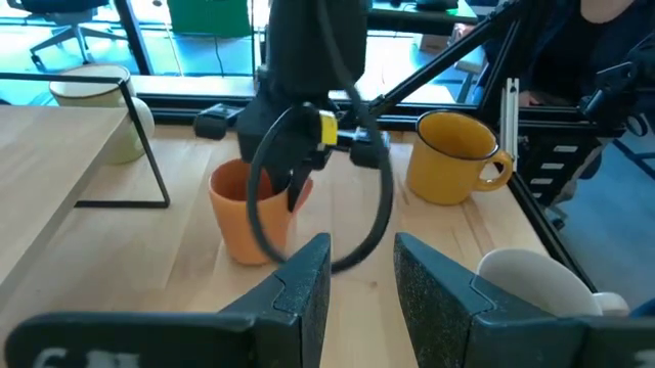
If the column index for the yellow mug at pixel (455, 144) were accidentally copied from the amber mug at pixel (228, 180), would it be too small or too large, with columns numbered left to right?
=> too small
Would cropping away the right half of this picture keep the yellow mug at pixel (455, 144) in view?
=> no
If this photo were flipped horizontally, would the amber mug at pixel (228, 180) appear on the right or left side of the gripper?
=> right
